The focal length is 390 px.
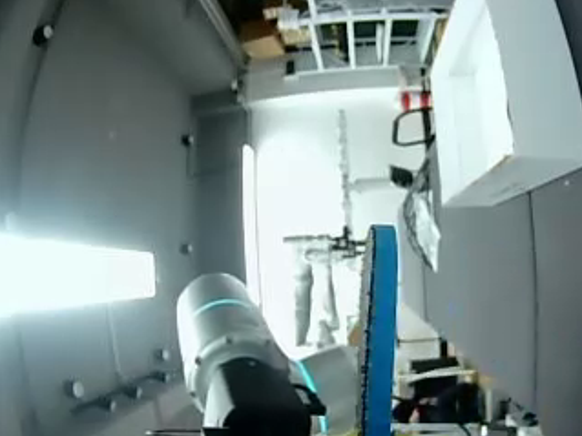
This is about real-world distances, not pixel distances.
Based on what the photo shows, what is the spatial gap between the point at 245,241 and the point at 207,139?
1.563 metres

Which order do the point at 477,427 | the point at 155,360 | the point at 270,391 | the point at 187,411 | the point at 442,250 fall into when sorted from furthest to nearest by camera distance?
the point at 187,411, the point at 155,360, the point at 477,427, the point at 442,250, the point at 270,391

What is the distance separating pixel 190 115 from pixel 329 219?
8.049 feet

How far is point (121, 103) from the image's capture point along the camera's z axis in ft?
11.856

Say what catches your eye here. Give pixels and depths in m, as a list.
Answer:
- lid [513, 84]: 0.342 m
- insole [376, 340]: 0.088 m

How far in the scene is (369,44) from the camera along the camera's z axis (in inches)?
191.55

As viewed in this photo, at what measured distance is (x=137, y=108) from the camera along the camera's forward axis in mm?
3916

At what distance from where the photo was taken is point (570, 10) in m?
0.320

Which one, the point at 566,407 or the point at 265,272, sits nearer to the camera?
the point at 566,407

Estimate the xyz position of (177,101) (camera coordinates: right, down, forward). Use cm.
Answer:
(-153.3, -156.8, 483.1)

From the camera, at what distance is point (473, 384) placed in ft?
7.347

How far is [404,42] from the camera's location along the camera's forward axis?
4.876 meters

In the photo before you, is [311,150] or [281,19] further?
[311,150]

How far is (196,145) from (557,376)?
17.528 ft

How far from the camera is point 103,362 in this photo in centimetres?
303.5

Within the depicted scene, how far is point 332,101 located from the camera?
5000mm

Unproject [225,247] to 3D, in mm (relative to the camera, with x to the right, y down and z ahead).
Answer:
(-860, 355, 5003)

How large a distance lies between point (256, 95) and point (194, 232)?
6.588 feet
